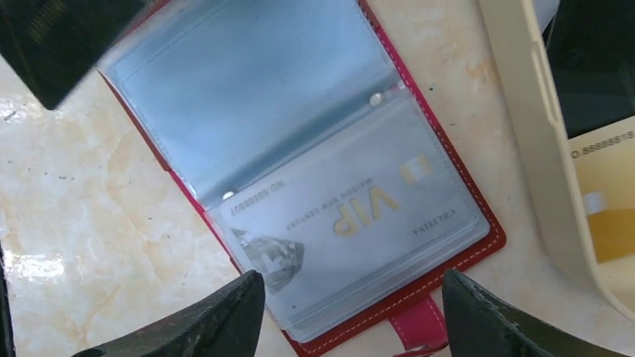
Input: How big is the gap between the gripper tips and the black card at (51,36)? I need it in cm.
Output: about 11.3 centimeters
Input: Looking at the image, how far left or right of the fingertips is the card holder at (261,85)? I need it in cm.
Output: left: 3.5 centimeters
Input: would 3 centimeters of forward travel leave the gripper short of the card holder at (261,85)
Output: yes
